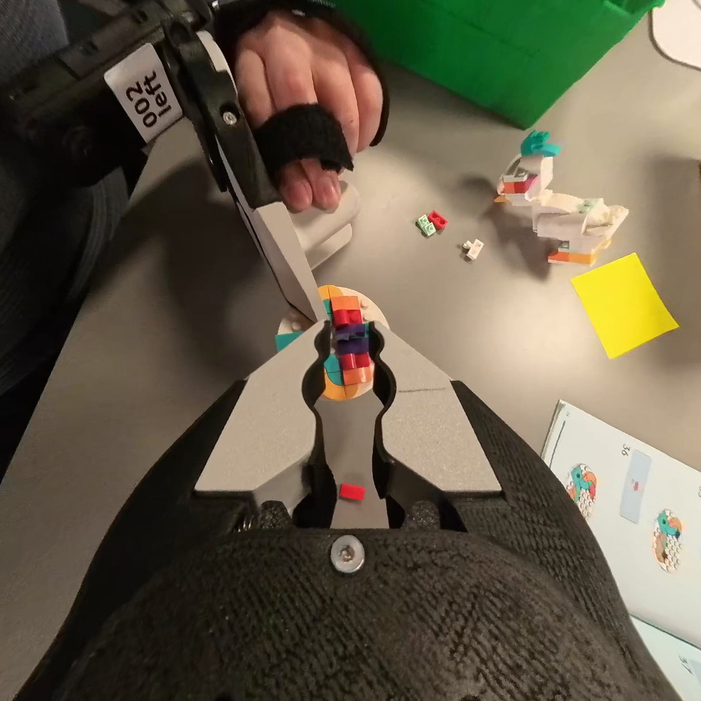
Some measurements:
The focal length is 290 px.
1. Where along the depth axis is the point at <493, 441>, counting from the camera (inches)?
~2.9 inches.
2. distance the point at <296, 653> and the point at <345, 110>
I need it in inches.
~8.0 inches.
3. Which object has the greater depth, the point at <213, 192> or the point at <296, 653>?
The point at <213, 192>.
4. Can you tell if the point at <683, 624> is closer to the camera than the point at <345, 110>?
No.
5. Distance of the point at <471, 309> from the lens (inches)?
~9.6 inches.
